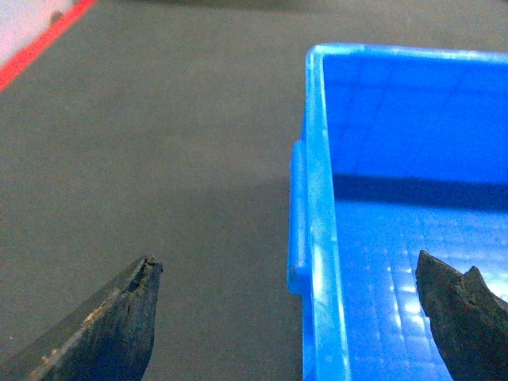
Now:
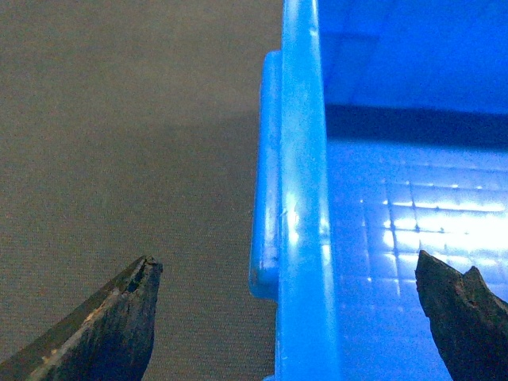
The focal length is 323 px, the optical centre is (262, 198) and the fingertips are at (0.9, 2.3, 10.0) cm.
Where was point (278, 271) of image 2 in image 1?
[308, 268]
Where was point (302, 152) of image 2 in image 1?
[322, 199]
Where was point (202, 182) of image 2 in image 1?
[238, 232]
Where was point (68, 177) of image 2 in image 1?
[134, 226]
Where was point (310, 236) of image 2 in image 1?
[327, 242]
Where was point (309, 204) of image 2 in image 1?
[327, 226]
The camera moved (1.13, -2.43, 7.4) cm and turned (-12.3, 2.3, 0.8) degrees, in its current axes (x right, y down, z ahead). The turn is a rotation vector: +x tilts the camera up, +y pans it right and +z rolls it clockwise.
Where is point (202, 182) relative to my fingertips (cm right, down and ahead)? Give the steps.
Match in image 1: (238, 232)
Lens distortion: small
Corrected for the turn = (238, 232) rotated by (12.3, -2.3, -0.8) degrees = (225, 163)
Shift in x = 225 - 202 = 23 px
Pixels from centre = 225 - 262 = -37 px
Depth = (focal length × move right - pixels from centre × move ahead) / shift = (323 × 1.13 - (-37) × 7.4) / 23 = (364.99 - (-273.8)) / 23 = 638.79 / 23 = 27.8 cm
Right of the camera = (x - centre x) × depth / focal length = (202 - 262) × 27.8 / 323 = -5.2 cm
Down from the camera = (y - centre y) × depth / focal length = (182 - 198) × 27.8 / 323 = -1.4 cm
Offset = (right, down, depth) - fingertips = (-5.2, -1.4, 27.8) - (0.9, 2.3, 10.0) = (-6.1, -3.7, 17.8) cm
Would closing now pinch that exact spot? no
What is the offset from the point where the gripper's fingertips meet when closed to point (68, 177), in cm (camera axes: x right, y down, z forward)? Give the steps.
Match in image 1: (134, 226)
Lens distortion: small
Corrected for the turn = (134, 226) rotated by (12.3, -2.3, -0.8) degrees = (118, 158)
Shift in x = 118 - 68 = 50 px
Pixels from centre = 118 - 262 = -144 px
Depth = (focal length × move right - pixels from centre × move ahead) / shift = (323 × 1.13 - (-144) × 7.4) / 50 = (364.99 - (-1065.6)) / 50 = 1430.59 / 50 = 28.6 cm
Right of the camera = (x - centre x) × depth / focal length = (68 - 262) × 28.6 / 323 = -17.2 cm
Down from the camera = (y - centre y) × depth / focal length = (177 - 198) × 28.6 / 323 = -1.9 cm
Offset = (right, down, depth) - fingertips = (-17.2, -1.9, 28.6) - (0.9, 2.3, 10.0) = (-18.1, -4.2, 18.6) cm
Would closing now pinch that exact spot? no
